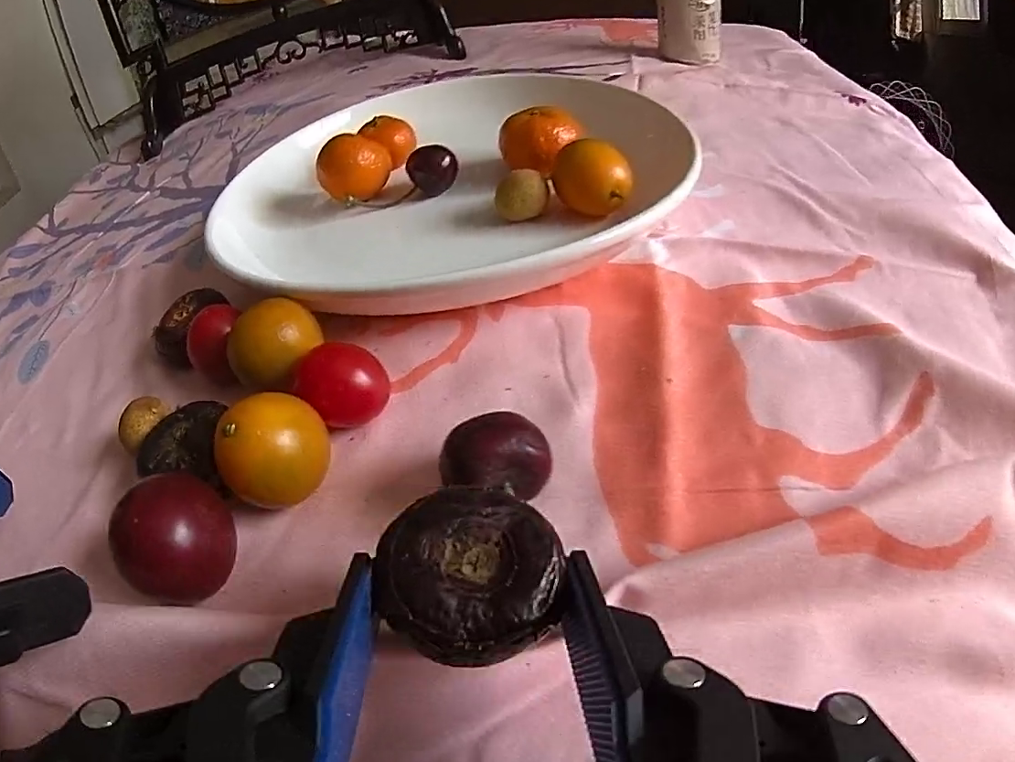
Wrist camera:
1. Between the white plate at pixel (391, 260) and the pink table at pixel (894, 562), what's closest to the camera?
pink table
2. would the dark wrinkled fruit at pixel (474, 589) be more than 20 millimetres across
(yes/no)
Yes
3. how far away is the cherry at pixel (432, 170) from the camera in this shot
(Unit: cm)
26.7
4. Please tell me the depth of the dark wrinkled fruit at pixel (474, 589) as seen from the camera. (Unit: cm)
10.8
